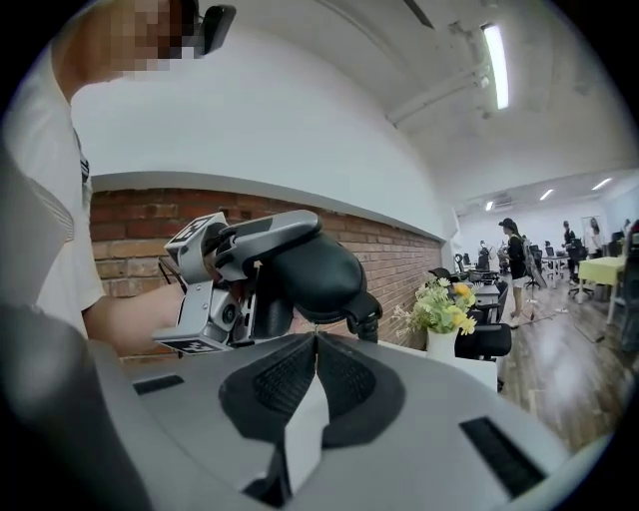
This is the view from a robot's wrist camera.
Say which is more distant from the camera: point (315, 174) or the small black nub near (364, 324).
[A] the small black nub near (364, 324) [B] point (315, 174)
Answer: [B]
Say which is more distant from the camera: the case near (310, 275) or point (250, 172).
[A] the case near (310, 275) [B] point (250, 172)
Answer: [B]
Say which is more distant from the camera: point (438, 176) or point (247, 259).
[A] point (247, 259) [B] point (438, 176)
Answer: [B]
